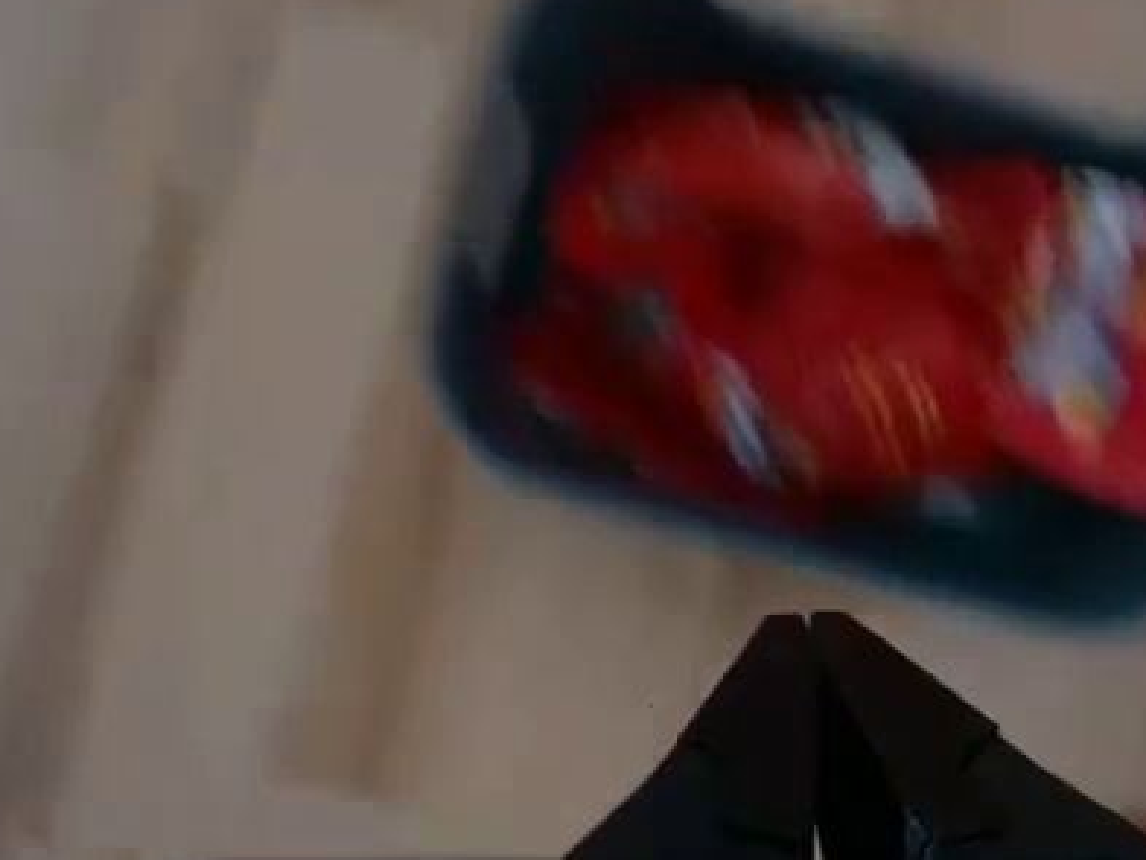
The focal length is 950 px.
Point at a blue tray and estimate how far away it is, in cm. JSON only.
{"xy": [619, 21], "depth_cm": 17.9}
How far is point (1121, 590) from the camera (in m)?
0.191
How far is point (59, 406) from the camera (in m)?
0.215
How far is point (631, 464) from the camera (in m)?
0.187
